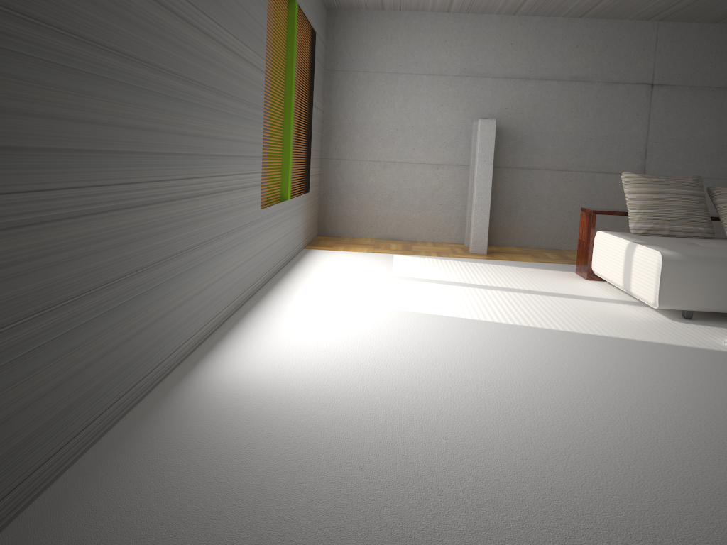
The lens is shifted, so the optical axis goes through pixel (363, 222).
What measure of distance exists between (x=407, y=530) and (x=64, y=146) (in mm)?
1603

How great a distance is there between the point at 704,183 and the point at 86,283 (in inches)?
336

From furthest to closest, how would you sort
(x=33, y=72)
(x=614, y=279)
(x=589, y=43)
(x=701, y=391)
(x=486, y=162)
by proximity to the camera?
(x=589, y=43) → (x=486, y=162) → (x=614, y=279) → (x=701, y=391) → (x=33, y=72)

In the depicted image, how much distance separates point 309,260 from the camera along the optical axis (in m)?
6.70

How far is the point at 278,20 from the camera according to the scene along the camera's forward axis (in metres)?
6.08

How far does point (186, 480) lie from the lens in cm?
211

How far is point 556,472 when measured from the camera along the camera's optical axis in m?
2.31

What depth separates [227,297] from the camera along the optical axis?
4.13 meters

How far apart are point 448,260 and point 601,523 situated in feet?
17.2

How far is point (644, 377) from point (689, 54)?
6.51 meters

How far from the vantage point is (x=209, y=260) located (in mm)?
3667

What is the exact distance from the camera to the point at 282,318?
428 cm

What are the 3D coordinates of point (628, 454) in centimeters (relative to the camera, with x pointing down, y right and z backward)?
(92, 105, -248)

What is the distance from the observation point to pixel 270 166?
20.4 feet

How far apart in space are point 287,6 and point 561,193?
15.3 ft

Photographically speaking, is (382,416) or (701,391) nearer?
(382,416)

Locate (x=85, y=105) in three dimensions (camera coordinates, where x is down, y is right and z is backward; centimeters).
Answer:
(-40, -94, -213)

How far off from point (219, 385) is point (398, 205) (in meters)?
6.03

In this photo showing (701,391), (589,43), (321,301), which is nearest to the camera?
(701,391)

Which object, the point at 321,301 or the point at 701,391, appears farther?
the point at 321,301

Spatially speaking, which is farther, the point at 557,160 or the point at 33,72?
the point at 557,160

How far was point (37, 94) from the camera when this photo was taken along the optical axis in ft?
6.04

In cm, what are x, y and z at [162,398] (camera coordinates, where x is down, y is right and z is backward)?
(79, -90, -280)
